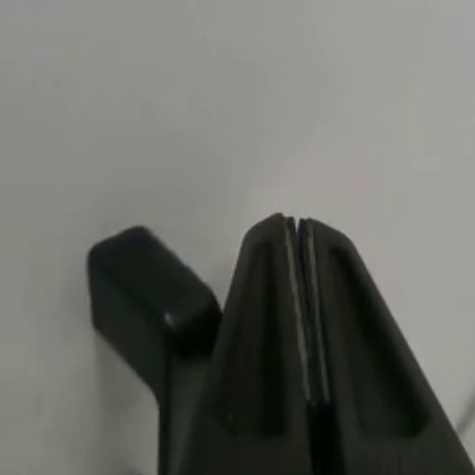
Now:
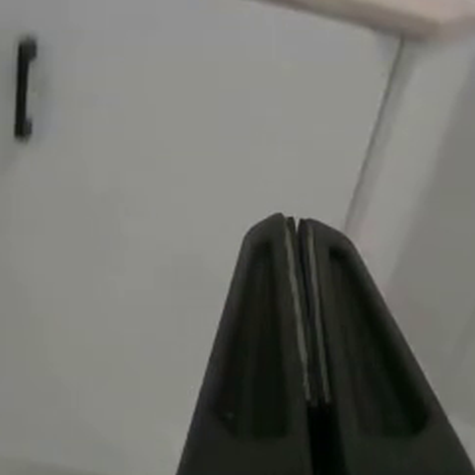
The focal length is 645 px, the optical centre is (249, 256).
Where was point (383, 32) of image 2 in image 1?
out of view
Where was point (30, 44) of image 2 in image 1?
out of view
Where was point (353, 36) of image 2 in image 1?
out of view
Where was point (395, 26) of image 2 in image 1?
out of view
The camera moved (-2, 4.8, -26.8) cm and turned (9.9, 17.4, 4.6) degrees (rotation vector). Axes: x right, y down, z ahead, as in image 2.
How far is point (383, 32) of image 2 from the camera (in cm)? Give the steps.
Match in image 1: out of view, so can't triangulate
Depth by eye ~ 61.3 cm
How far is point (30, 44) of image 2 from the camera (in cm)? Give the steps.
Match in image 1: out of view, so can't triangulate
Depth by eye ~ 74.8 cm
